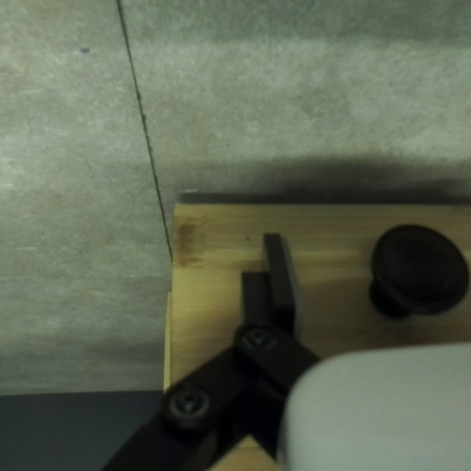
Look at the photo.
1. Before I pick it up, is the black knob wider than 2cm? Write 1 for yes and 0 for no.
1
2. How far does the black knob lie from the point of view of this shot in centimeters? Round it. Just the number.
16
